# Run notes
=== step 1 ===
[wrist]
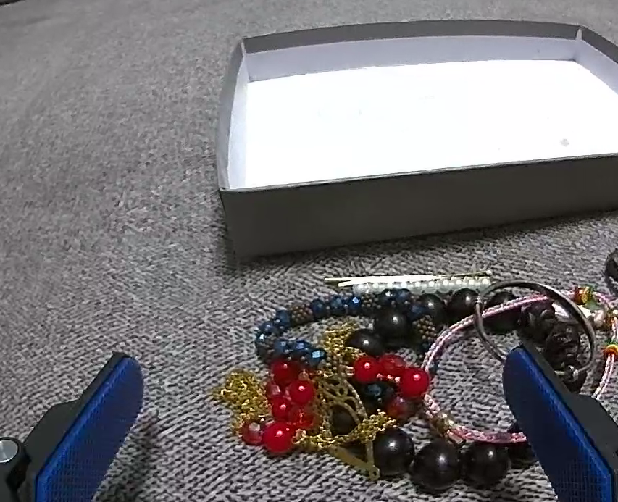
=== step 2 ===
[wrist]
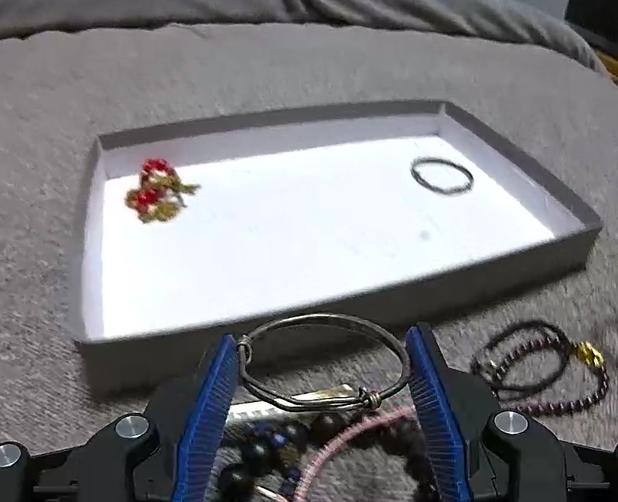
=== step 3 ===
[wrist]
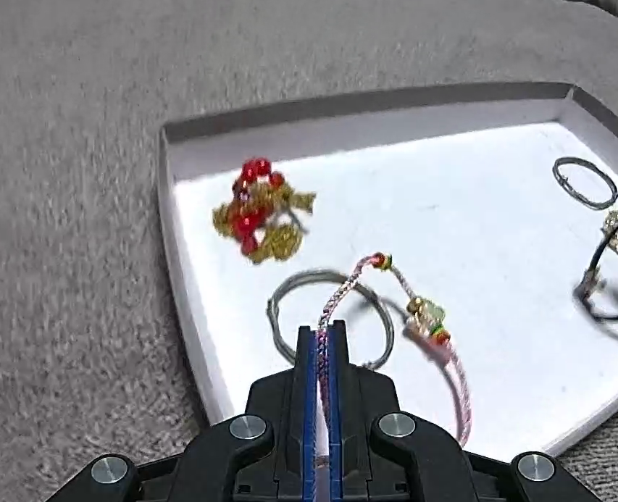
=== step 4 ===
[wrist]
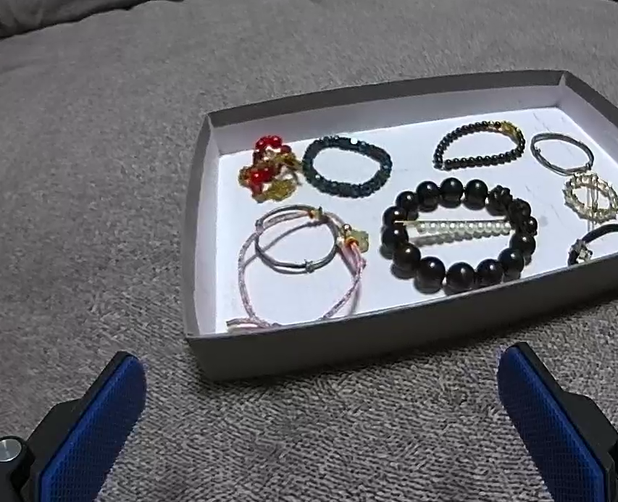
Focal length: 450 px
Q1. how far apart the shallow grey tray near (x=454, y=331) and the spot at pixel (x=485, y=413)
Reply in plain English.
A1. 3.8 cm or so.

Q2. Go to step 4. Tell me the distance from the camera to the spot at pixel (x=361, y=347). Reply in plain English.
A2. Somewhere near 18.0 cm.

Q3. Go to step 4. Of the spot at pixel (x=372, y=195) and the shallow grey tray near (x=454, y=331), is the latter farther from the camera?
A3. No

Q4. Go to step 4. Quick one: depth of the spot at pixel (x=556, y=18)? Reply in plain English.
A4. Estimated at 51.0 cm.

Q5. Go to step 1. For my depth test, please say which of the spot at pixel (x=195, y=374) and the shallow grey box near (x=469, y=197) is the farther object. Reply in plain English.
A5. I think the shallow grey box near (x=469, y=197).

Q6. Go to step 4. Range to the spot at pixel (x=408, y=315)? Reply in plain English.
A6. Roughly 16.8 cm.

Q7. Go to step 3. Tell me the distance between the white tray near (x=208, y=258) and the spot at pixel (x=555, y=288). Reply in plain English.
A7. About 16.2 cm apart.

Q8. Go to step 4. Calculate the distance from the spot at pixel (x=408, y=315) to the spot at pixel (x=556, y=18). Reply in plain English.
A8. It comes to 59.0 cm.

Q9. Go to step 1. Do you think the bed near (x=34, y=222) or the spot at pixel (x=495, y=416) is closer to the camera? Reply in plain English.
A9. The spot at pixel (x=495, y=416) is nearer the lens.

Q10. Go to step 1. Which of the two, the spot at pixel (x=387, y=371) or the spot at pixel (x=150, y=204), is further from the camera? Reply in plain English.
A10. The spot at pixel (x=150, y=204) is deeper.

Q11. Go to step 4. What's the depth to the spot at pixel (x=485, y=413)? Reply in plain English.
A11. About 16.3 cm from the camera.

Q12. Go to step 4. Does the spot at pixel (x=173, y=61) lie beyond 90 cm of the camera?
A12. No

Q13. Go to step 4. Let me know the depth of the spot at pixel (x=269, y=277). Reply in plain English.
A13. I'd say 23.1 cm.

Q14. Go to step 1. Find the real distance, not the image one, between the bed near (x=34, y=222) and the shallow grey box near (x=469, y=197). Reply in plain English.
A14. Close to 22.7 cm.

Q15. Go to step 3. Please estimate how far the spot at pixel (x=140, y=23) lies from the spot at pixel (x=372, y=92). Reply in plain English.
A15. Around 26.2 cm.

